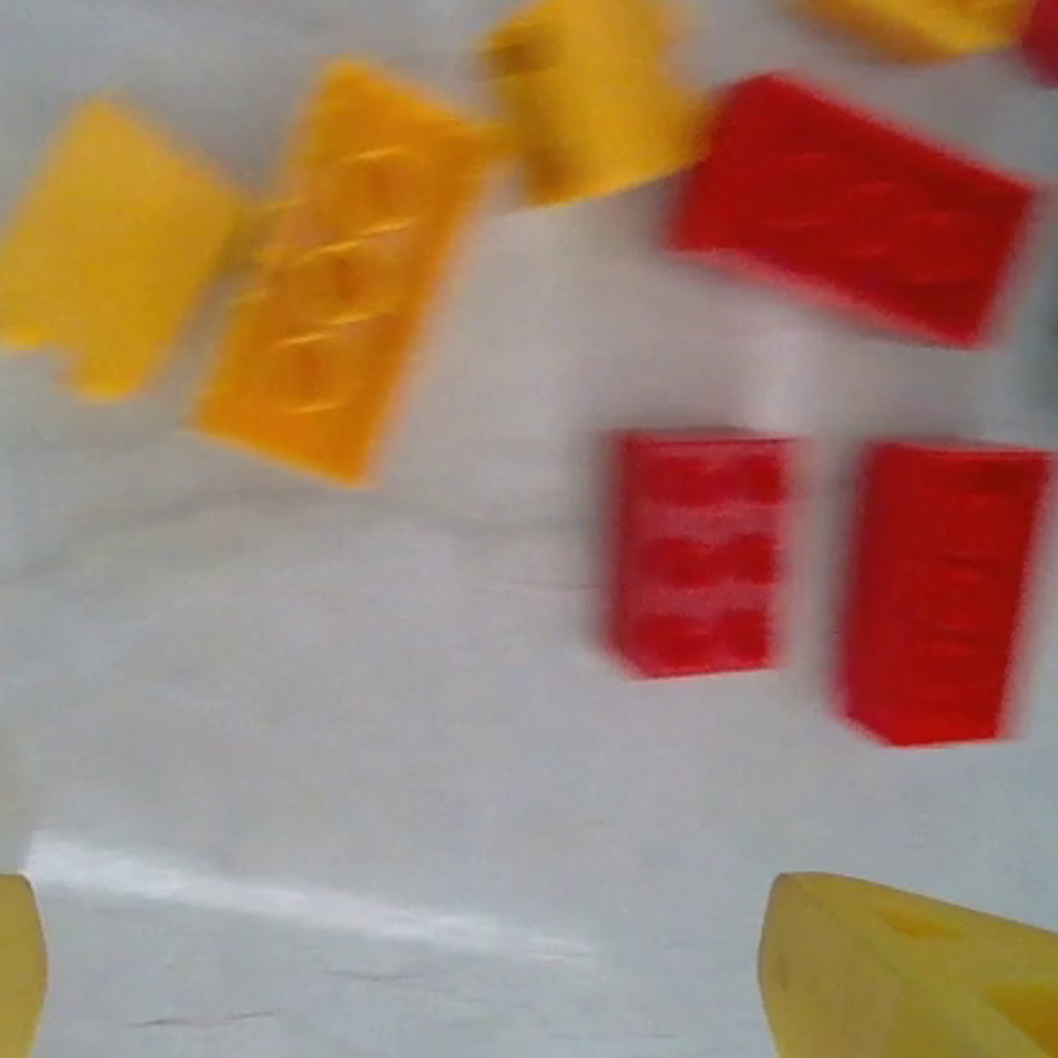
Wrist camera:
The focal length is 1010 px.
If the robot clears objects from left to right in the image, which does it pick first, the yellow brick seen at (111, 249) or the red lego seen at (821, 198)? -> The yellow brick.
If you traced a finger across the picture starting from its left side, would it hit the red lego seen at (821, 198) after the yellow brick seen at (111, 249)? -> Yes.
